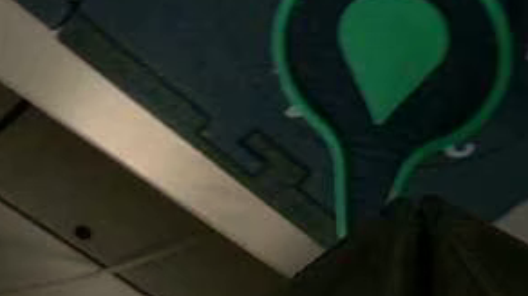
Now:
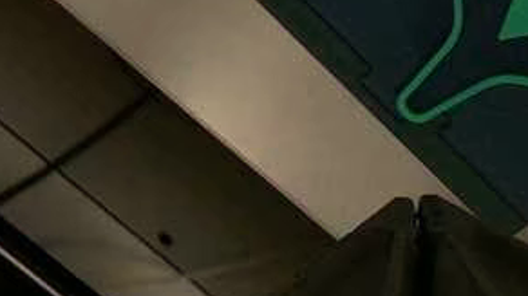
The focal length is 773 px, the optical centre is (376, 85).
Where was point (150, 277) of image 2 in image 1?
[69, 273]
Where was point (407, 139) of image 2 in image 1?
[263, 193]
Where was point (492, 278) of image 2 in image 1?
on the gripper
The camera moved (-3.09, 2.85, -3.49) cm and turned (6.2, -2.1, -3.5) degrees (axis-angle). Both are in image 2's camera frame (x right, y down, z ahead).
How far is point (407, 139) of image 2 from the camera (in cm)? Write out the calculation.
Match in image 1: (263, 193)
Lens distortion: small
With the camera's turn undone = (263, 193) rotated by (-6.2, 2.1, 3.5) degrees = (281, 273)
Parallax in y = 273 - 139 = 134 px
Pixels from centre = 273 - 85 = 188 px
Depth = (focal length · move down - pixels from centre · move ahead) / parallax = (773 · 2.85 - 188 · (-3.49)) / 134 = (2203.05 - (-656.12)) / 134 = 2859.17 / 134 = 21.3 cm
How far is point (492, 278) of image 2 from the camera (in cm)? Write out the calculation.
Match in image 1: it moves with the camera, so can't triangulate
Depth ≈ 9.8 cm
